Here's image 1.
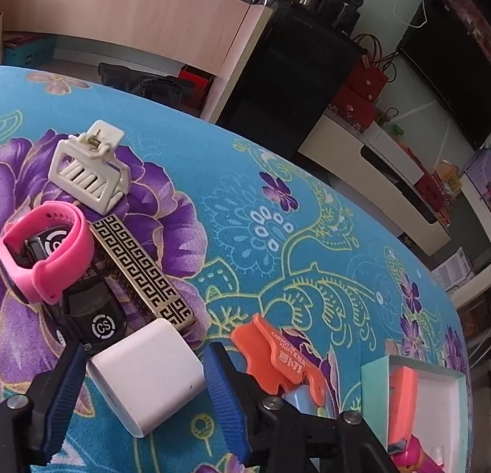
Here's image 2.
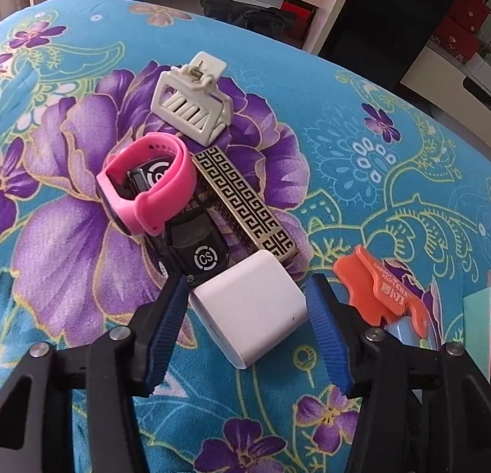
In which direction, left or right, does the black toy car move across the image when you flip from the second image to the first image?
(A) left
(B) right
(A) left
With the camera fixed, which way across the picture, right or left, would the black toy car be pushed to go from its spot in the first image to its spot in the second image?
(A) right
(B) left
(A) right
